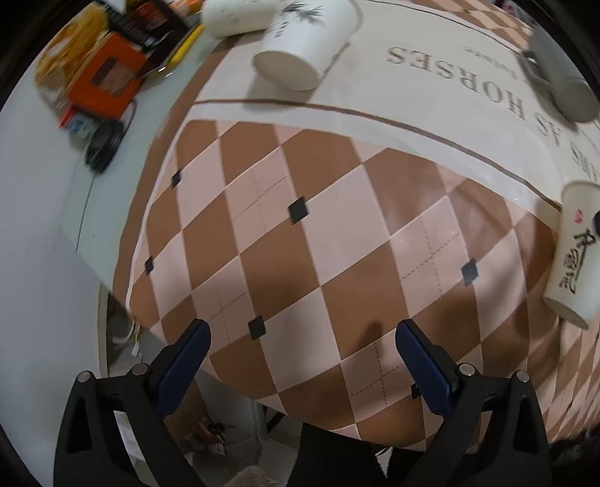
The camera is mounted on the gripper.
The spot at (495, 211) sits 11.5 cm from the camera.
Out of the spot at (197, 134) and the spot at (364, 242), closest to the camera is the spot at (364, 242).
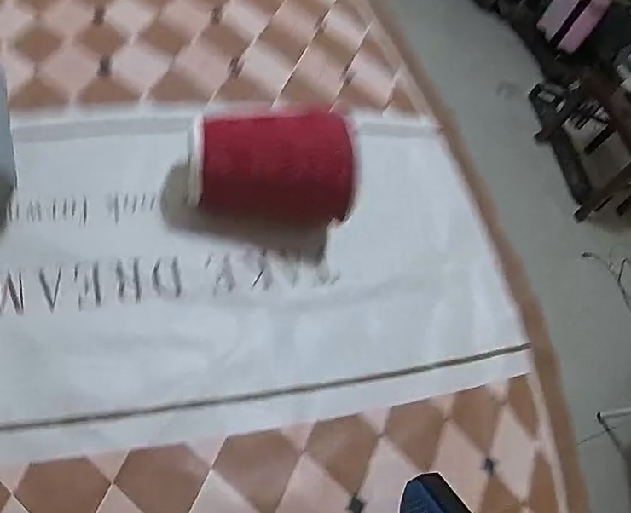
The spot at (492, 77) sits 212.7 cm from the camera.
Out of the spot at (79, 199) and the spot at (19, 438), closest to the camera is the spot at (19, 438).
